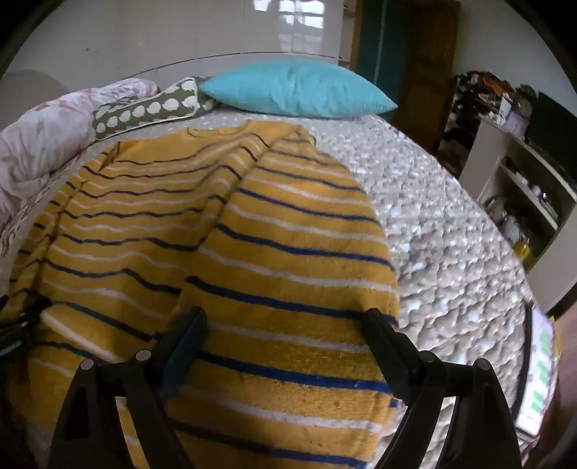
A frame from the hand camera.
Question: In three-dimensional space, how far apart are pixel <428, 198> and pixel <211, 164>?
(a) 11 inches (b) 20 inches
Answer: a

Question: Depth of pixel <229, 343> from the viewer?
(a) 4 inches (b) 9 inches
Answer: a

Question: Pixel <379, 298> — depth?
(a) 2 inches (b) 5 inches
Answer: b

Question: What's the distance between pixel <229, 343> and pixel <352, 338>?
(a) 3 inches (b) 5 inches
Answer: a

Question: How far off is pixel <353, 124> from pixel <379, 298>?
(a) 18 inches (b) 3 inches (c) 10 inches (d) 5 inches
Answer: a

